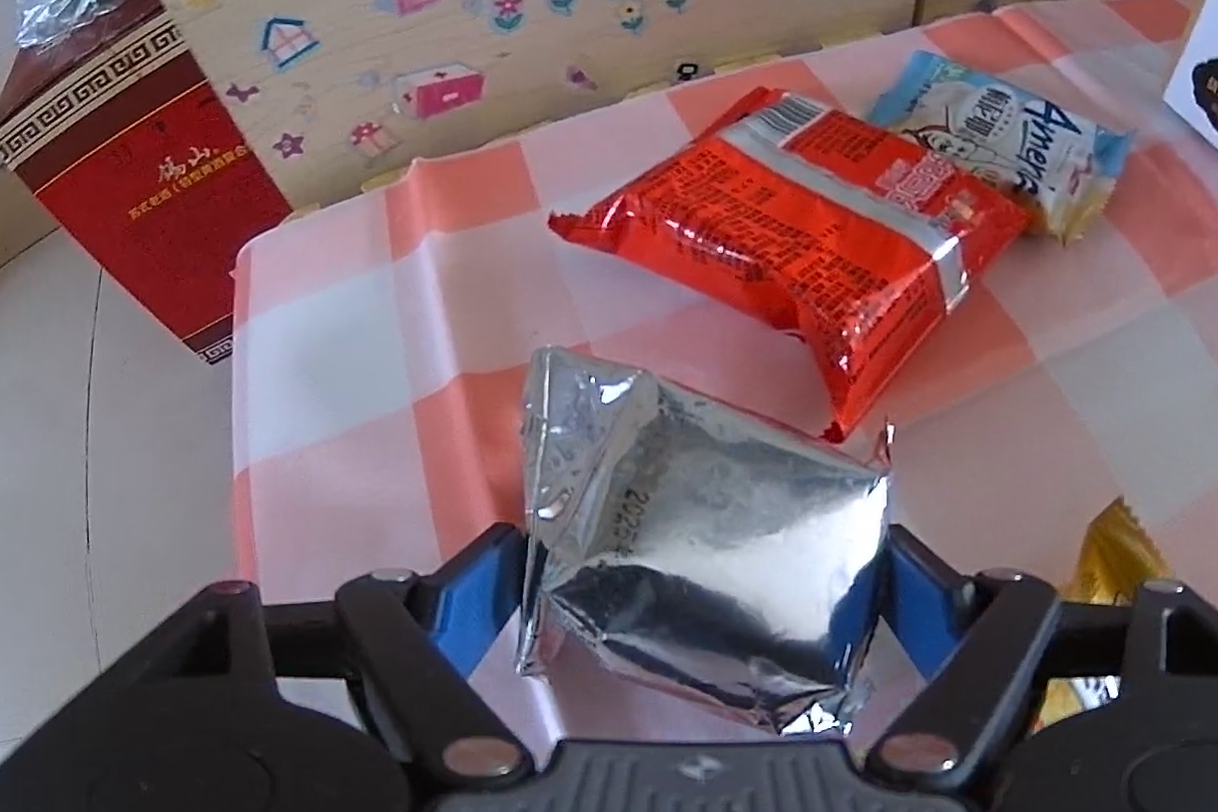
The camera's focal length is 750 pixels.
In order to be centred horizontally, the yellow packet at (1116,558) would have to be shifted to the left.
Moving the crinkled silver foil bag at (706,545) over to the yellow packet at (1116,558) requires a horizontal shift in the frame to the right.
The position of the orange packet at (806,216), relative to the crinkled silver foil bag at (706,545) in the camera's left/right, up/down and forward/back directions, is 2.5 centimeters to the right, 6.7 centimeters up and 5.8 centimeters forward.
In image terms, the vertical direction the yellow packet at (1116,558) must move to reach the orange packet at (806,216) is up.
